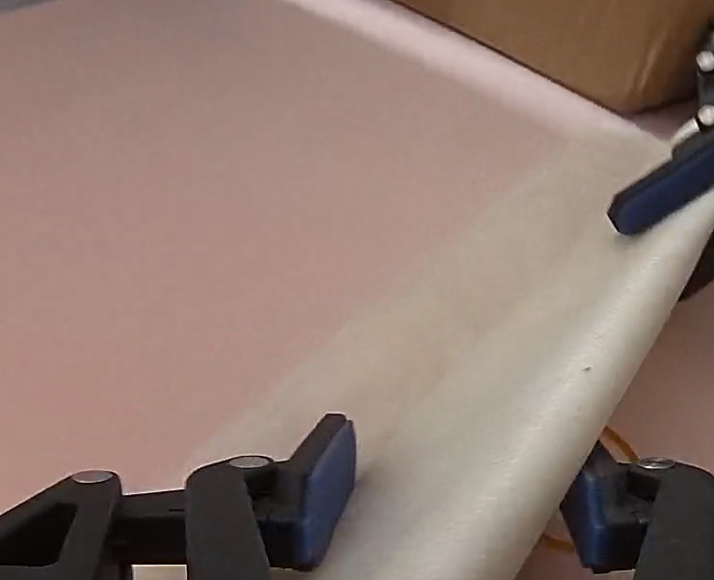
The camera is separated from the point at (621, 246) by 21.8 centimetres.
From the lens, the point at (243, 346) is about 19.9 centimetres away.
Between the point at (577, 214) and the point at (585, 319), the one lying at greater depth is the point at (577, 214).
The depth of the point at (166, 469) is 16.4 centimetres.
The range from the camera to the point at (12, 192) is 23.7 centimetres.
